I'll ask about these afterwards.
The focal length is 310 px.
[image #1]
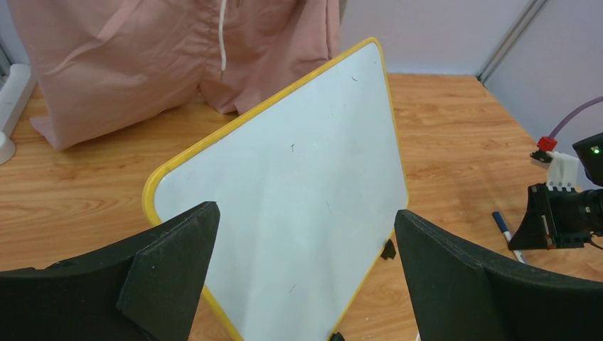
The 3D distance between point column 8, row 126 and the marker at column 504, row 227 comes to 0.83 m.
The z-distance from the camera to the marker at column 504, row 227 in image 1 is 0.55 m.
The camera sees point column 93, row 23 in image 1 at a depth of 0.31 m.
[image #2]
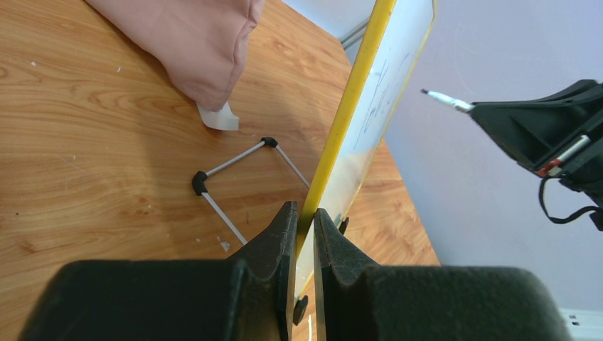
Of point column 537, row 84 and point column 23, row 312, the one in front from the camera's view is point column 23, row 312.
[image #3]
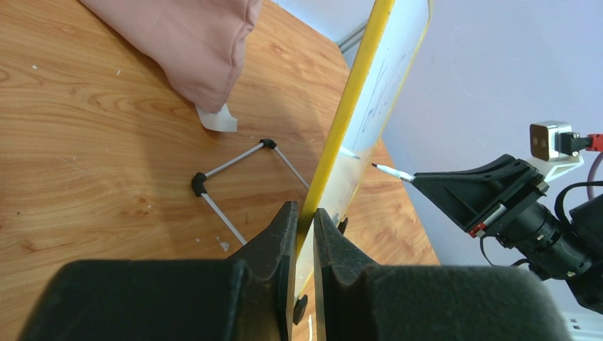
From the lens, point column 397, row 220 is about 0.67 m away.
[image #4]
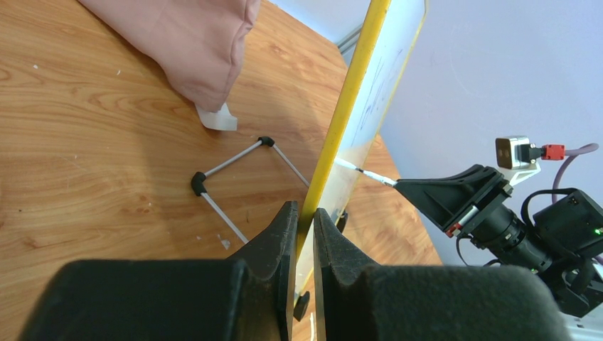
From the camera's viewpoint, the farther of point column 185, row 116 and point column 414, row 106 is point column 414, row 106.
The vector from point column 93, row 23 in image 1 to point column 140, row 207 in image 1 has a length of 0.24 m.
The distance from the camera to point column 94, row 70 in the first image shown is 0.34 m.
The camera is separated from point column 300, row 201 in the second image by 0.42 m.
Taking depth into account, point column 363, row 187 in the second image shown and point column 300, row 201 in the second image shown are 0.22 m apart.
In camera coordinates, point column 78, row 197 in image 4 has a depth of 0.21 m.
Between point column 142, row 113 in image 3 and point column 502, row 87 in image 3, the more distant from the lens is point column 502, row 87 in image 3.
